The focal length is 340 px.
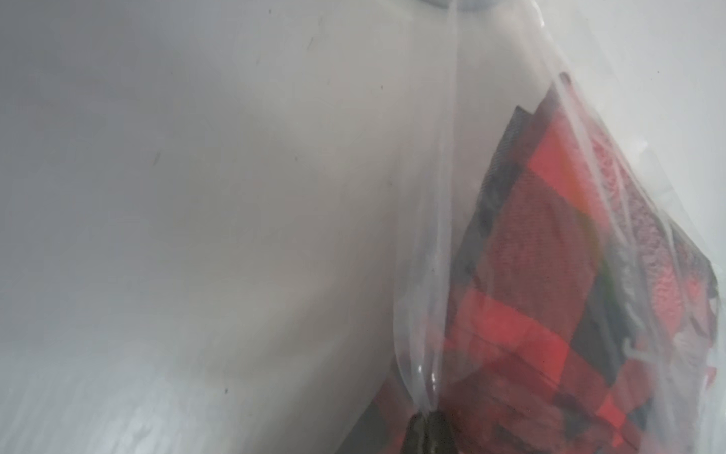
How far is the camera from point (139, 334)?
0.121 m

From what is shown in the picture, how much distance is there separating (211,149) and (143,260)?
4.1cm

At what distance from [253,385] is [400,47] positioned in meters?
0.148

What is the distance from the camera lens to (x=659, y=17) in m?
0.246

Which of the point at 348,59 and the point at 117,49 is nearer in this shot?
the point at 117,49

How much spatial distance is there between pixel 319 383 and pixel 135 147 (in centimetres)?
10.9

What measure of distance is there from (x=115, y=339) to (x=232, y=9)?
0.111m

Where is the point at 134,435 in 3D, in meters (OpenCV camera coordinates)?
(-0.076, 0.065, 0.124)

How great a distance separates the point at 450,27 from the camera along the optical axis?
15.7 centimetres

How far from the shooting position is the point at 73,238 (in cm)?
10.9

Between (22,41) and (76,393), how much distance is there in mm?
97

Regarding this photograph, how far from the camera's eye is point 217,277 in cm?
13.0

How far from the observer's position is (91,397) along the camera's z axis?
0.117 metres

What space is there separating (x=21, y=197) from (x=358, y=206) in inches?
4.15

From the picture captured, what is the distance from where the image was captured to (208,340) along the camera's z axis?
131 millimetres

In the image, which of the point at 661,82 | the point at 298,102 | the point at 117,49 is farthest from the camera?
the point at 661,82

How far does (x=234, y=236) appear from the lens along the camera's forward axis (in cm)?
13.0

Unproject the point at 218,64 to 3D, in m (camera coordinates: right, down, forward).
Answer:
(-0.050, -0.054, 0.120)

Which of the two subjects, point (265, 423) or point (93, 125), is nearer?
point (93, 125)

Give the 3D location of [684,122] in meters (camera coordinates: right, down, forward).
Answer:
(0.293, -0.089, 0.281)

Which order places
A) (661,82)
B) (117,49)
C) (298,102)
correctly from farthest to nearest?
(661,82), (298,102), (117,49)

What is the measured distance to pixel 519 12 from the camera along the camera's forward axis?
0.576ft

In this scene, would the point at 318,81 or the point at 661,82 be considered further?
the point at 661,82
